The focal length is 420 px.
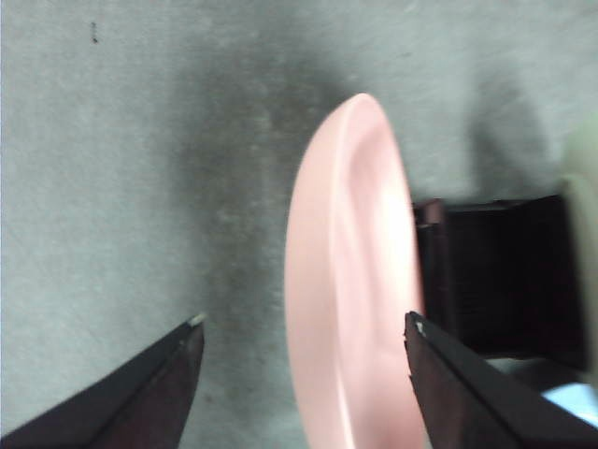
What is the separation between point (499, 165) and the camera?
345 millimetres

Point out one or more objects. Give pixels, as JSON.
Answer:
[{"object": "pink plate", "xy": [350, 282]}]

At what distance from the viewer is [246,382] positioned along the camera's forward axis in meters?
0.29

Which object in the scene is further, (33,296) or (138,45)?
(138,45)

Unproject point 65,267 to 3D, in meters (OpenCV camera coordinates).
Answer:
(-0.160, 0.029, 0.285)

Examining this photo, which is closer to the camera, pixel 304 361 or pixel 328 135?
pixel 304 361

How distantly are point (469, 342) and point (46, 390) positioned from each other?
0.949 ft

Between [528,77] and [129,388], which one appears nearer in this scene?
[129,388]

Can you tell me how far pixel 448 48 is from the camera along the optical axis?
0.35 meters

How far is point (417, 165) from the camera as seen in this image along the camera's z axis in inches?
13.15

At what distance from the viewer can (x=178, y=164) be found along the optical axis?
0.999 feet

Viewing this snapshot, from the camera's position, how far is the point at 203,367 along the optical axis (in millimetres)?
291

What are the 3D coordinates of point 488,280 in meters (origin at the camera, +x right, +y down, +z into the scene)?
(0.137, 0.041, 0.320)

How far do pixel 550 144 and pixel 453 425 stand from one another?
1.091 feet

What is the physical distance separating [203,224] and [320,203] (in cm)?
17.0

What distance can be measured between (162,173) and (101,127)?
0.05 metres

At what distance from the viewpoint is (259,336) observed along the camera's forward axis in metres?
0.30

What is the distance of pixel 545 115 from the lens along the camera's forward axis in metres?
0.36
